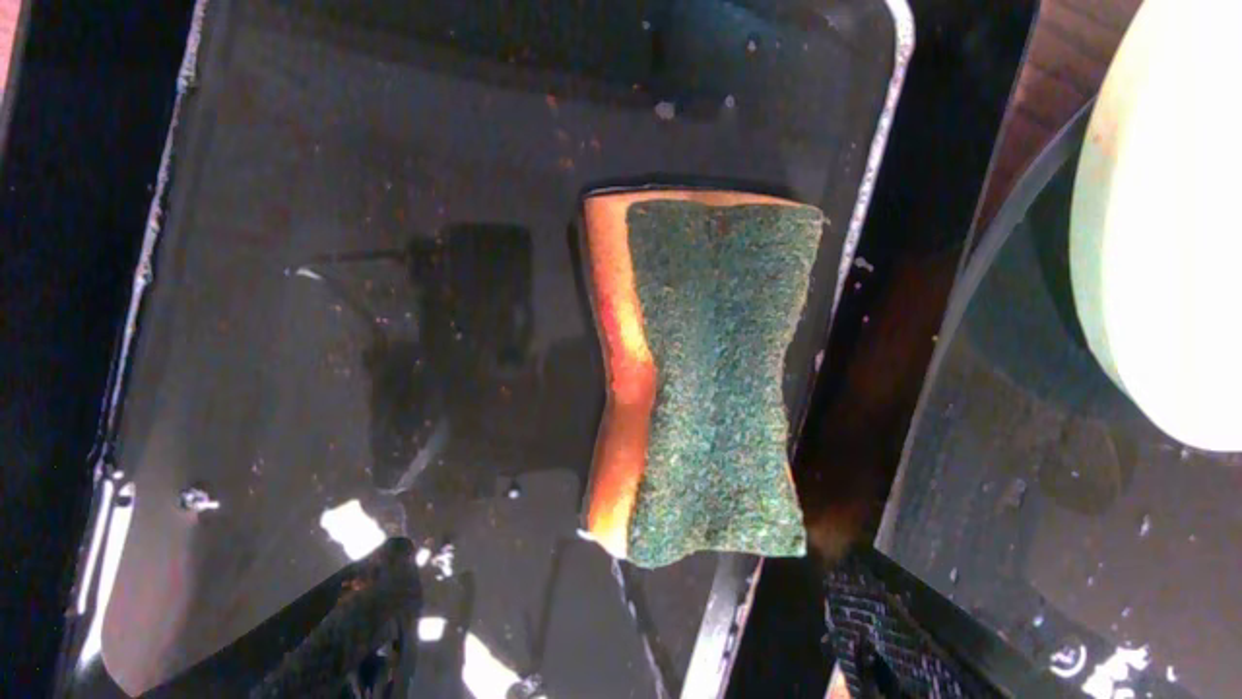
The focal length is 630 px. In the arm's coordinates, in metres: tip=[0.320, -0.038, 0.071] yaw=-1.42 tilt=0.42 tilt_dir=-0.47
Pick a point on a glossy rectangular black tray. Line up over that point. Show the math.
Glossy rectangular black tray: pixel (391, 195)
Going straight down, the gripper lands at: (548, 443)
Error right in the image ≈ -0.038 m
Error up in the image ≈ 0.064 m
Image right, in the arm's axes = (cos(yaw), sin(yaw)) = (cos(-1.42), sin(-1.42)) = (0.150, -0.989)
Image up, in the arm's axes = (-sin(yaw), cos(yaw)) = (0.989, 0.150)
Move = error right * image right + error up * image up = -0.038 * (0.150, -0.989) + 0.064 * (0.989, 0.150) = (0.058, 0.047) m
Target = tip + move = (0.320, -0.038) + (0.058, 0.047) = (0.378, 0.009) m
Distance to move = sqrt(0.058^2 + 0.047^2) = 0.075 m
Already lined up (within 0.02 m)? 0.075 >= 0.02, so no
